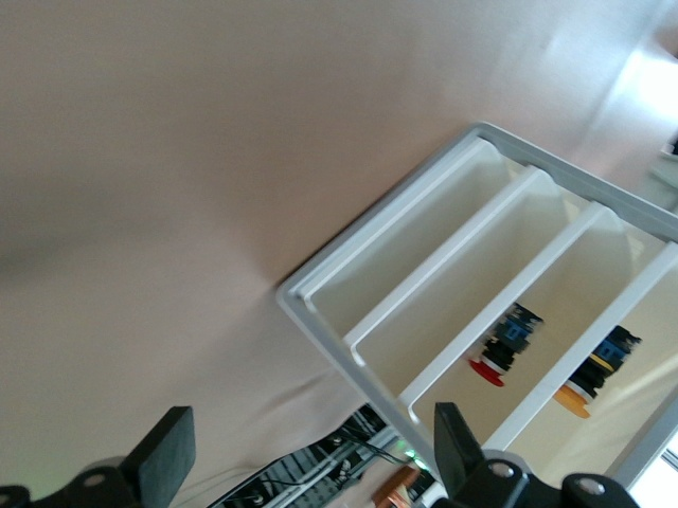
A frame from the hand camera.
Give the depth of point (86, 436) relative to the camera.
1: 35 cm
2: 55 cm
1: 35 cm
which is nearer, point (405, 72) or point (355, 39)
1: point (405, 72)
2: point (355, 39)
2: point (355, 39)
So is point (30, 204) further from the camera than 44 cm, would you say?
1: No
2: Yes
1: No
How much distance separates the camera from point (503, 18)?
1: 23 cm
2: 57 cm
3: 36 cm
3: 36 cm
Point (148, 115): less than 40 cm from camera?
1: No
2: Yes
2: Yes
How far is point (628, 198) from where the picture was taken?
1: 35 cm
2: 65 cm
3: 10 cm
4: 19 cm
1: 35 cm
